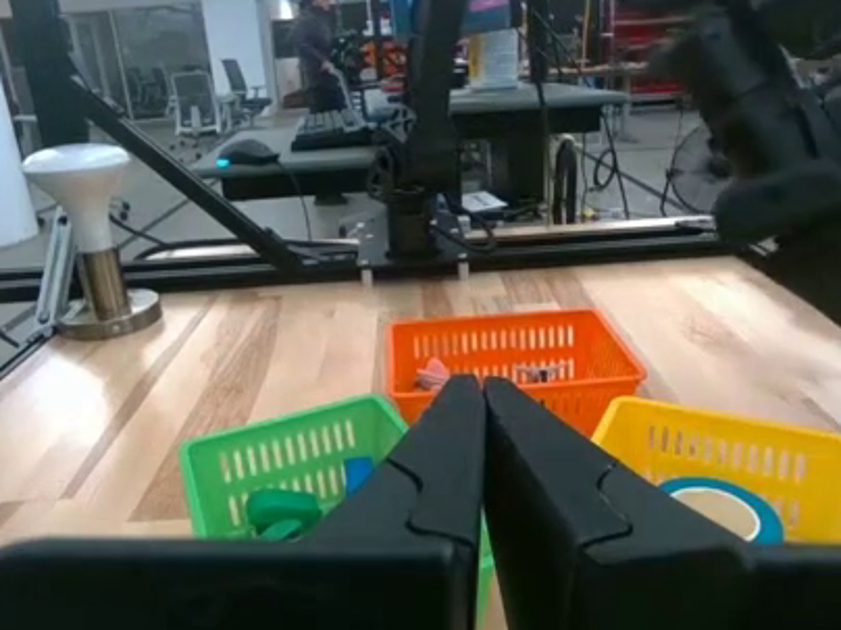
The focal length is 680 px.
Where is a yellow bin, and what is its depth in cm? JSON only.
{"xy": [794, 462], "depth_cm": 32.8}
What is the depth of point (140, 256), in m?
0.84
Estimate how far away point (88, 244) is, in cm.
63.9
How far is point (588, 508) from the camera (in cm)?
6.4
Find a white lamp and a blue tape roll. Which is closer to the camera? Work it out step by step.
White lamp: pixel (75, 171), depth ~ 59.6 cm
Blue tape roll: pixel (715, 485), depth ~ 33.6 cm
Comparison: 33.6 < 59.6
Closer: blue tape roll
